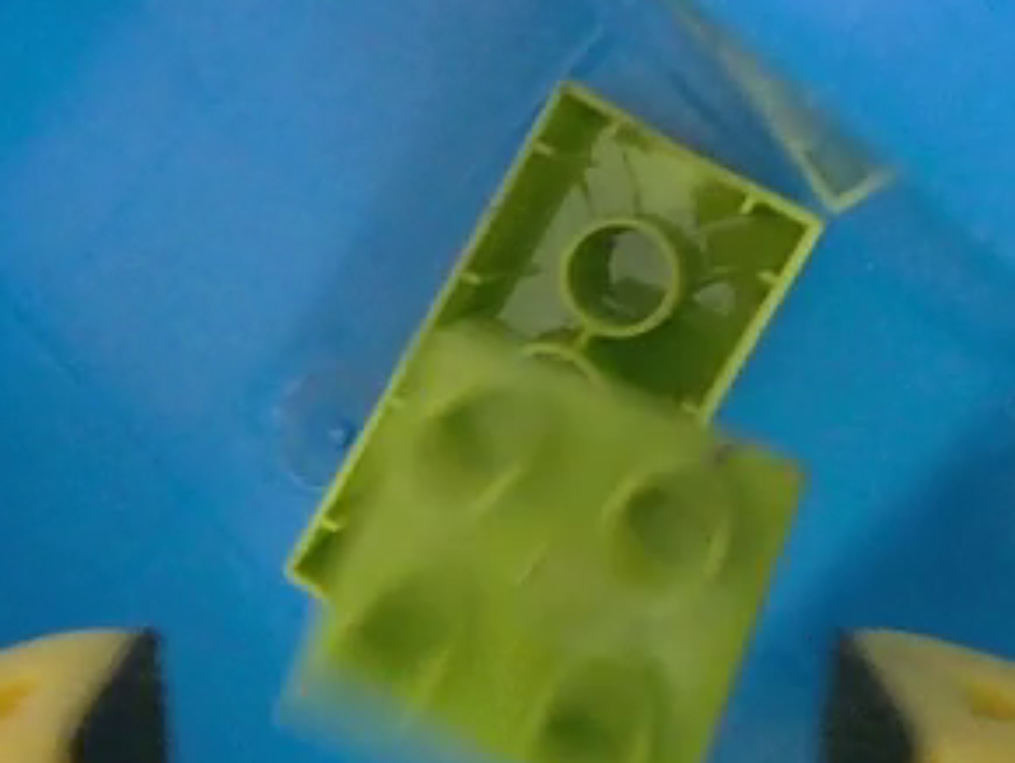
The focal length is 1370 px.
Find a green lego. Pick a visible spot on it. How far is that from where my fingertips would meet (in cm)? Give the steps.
Where the fingertips would meet: at (495, 695), depth ≈ 9.3 cm
Green lego: at (628, 260), depth ≈ 14.5 cm
Ahead = object depth − fingertip depth = 14.5 − 9.3 = 5.2 cm
Right of the fingertips ≈ 1.4 cm
Down from the fingertips ≈ -2.7 cm
Total distance = √(ahead² + right² + down²) = √(5.2² + 1.4² + (-2.7)²) = 6.0 cm
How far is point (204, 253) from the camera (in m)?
0.183
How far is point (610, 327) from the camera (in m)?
0.142
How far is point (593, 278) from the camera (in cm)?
14.5
